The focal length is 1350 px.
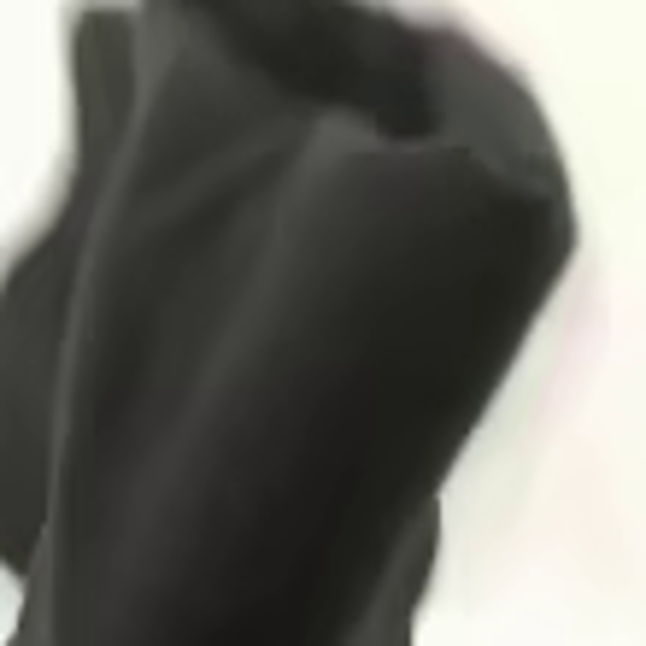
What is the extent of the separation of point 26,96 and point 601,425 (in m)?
0.237

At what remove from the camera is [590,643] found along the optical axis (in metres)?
0.336

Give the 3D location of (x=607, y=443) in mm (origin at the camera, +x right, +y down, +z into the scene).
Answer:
(68, 30, 338)

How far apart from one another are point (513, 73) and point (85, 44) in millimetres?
160

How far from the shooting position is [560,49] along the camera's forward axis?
0.352 m

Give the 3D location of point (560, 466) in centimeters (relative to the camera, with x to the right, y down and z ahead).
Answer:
(5.8, 3.6, 34.4)

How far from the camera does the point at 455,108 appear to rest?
1.212 ft

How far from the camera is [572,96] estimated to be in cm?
34.9

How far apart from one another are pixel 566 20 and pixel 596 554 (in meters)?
0.129

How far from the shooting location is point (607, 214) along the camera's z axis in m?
0.342

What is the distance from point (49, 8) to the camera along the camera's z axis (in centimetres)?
46.5

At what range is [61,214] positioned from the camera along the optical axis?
0.458 metres

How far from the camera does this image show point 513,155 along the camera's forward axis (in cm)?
35.8

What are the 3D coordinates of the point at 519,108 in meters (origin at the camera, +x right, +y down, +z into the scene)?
(0.048, -0.052, 0.358)

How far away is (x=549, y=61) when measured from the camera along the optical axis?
353 mm
